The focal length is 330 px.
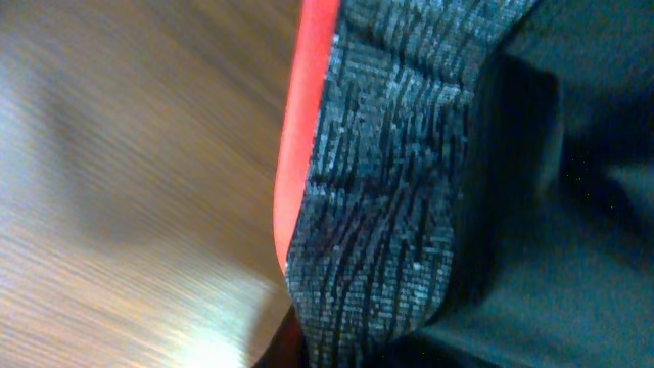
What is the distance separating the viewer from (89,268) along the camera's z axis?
0.087 metres

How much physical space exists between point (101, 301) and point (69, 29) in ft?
0.226

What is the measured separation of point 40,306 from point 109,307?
16 millimetres

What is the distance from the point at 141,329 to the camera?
9.6 centimetres

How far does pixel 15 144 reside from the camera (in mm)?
74

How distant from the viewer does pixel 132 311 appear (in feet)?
0.308

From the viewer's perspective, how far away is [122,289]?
3.59 inches

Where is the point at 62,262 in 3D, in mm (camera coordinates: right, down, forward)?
(-68, 20, 85)

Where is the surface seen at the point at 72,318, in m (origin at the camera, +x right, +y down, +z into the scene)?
(-0.070, 0.037, 0.090)

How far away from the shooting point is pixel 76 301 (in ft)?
0.291

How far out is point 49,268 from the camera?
0.084 metres

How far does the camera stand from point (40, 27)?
6.8cm

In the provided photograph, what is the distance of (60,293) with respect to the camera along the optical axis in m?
0.087

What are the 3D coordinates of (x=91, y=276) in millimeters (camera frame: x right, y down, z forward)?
(-63, 24, 88)
